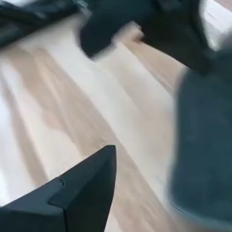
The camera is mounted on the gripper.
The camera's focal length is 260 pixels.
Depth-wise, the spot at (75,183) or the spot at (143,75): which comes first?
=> the spot at (75,183)
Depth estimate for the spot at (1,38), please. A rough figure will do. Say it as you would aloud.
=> forty-four centimetres
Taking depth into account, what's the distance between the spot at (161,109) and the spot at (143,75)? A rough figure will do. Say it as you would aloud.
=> six centimetres
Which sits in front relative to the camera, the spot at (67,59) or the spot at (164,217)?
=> the spot at (164,217)
